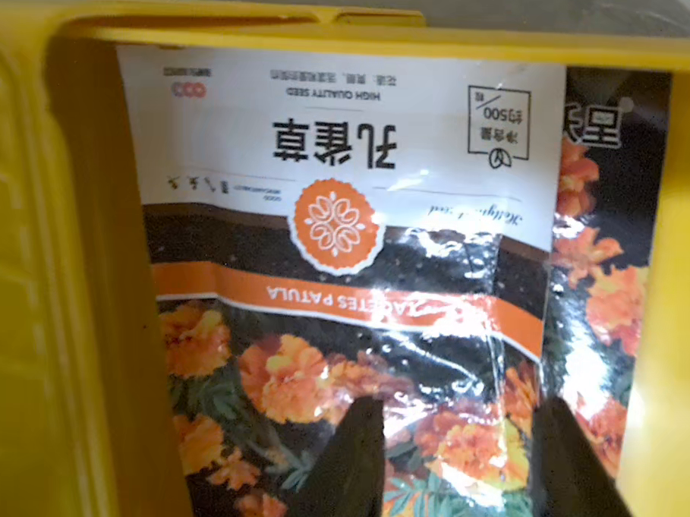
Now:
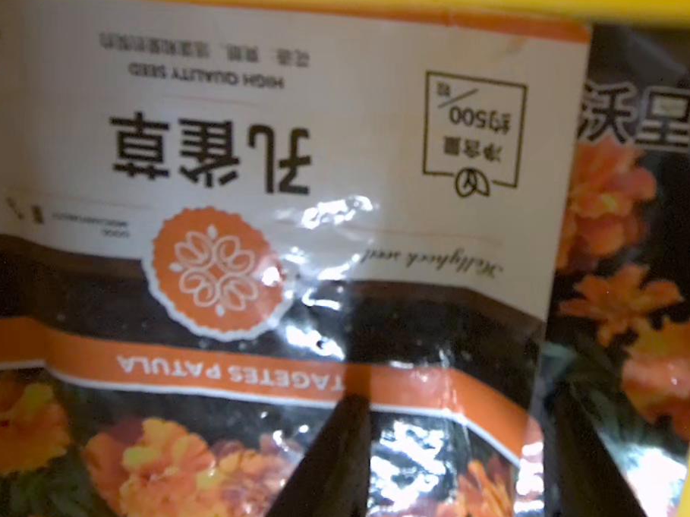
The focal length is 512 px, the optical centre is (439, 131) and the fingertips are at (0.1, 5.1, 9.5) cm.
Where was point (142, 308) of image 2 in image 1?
[285, 251]
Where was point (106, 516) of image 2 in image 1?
[250, 414]
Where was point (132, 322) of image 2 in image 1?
[278, 261]
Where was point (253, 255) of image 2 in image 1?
[358, 211]
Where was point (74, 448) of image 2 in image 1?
[232, 359]
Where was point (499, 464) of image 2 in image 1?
[526, 365]
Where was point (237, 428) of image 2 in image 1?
[342, 344]
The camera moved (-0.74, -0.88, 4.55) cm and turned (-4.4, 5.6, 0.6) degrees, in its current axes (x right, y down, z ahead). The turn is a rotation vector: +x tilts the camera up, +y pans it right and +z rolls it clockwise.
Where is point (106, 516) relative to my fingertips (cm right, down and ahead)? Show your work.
Match in image 1: (250, 414)
Lens distortion: small
Without the rotation = (250, 414) rotated by (4.4, -5.6, -0.6) degrees = (202, 377)
Parallax in y = 377 - 516 = -139 px
Pixels from centre = 377 - 131 = 246 px
Depth = (focal length × move down - pixels from centre × move ahead) / parallax = (512 × (-0.88) - 246 × 4.55) / (-139) = (-450.56 - 1119.3) / (-139) = -1569.86 / (-139) = 11.3 cm
Right of the camera ≈ -7.4 cm
Down from the camera ≈ 8.0 cm
From the fingertips = (right, down, depth) - fingertips = (-7.4, 8.0, 11.3) - (0.1, 5.1, 9.5) = (-7.5, 2.9, 1.8) cm
Is that point where the fingertips would close? no
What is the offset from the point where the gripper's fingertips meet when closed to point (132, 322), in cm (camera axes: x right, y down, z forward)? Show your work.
Match in image 1: (278, 261)
Lens distortion: small
Without the rotation = (278, 261) rotated by (4.4, -5.6, -0.6) degrees = (226, 226)
Parallax in y = 226 - 322 = -96 px
Pixels from centre = 226 - 131 = 95 px
Depth = (focal length × move down - pixels from centre × move ahead) / parallax = (512 × (-0.88) - 95 × 4.55) / (-96) = (-450.56 - 432.25) / (-96) = -882.81 / (-96) = 9.2 cm
Right of the camera ≈ -5.5 cm
Down from the camera ≈ 3.2 cm
From the fingertips = (right, down, depth) - fingertips = (-5.5, 3.2, 9.2) - (0.1, 5.1, 9.5) = (-5.6, -1.9, -0.3) cm
Is that point where the fingertips would close? no
